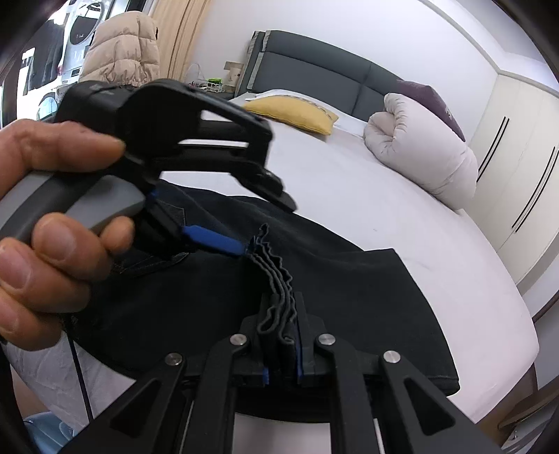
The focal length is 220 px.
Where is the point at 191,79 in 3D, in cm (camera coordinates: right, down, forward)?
(-81.6, -151.9, 144.0)

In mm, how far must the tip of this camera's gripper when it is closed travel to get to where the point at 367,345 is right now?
125

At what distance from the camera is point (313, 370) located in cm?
6.4

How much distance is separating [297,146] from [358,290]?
0.555 metres

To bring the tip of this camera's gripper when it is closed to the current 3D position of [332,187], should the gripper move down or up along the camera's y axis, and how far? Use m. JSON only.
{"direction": "up", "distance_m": 0.167}

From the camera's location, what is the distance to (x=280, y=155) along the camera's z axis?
539 mm

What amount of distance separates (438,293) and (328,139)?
0.798 m

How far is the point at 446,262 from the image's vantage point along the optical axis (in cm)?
42.3

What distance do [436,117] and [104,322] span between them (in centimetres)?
134.0

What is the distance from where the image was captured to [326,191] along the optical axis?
0.457m

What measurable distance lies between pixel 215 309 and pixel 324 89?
75.55 inches

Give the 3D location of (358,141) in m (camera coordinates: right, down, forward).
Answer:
(0.479, -0.606, 1.121)

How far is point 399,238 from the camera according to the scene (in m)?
0.416

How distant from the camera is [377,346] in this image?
186 mm

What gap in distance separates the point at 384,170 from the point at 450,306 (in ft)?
2.225

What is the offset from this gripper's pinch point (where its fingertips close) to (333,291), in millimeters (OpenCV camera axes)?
(58, 18, 96)

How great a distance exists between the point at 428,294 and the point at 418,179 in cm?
81.5

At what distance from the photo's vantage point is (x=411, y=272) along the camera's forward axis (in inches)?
13.38

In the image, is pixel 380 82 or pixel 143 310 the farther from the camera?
pixel 380 82

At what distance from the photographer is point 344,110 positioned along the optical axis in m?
1.539

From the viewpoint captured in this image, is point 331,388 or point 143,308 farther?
point 143,308

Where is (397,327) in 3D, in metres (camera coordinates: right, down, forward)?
(0.139, 0.101, 0.208)

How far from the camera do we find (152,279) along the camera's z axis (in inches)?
6.74

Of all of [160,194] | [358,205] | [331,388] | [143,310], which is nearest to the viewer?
[331,388]

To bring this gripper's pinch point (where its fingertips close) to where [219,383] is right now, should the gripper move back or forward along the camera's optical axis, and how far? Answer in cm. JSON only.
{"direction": "back", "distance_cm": 7.7}

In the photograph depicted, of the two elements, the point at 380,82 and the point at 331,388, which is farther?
the point at 380,82

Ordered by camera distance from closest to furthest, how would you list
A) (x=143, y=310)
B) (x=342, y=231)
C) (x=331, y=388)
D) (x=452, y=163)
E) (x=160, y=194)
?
(x=331, y=388)
(x=143, y=310)
(x=160, y=194)
(x=342, y=231)
(x=452, y=163)
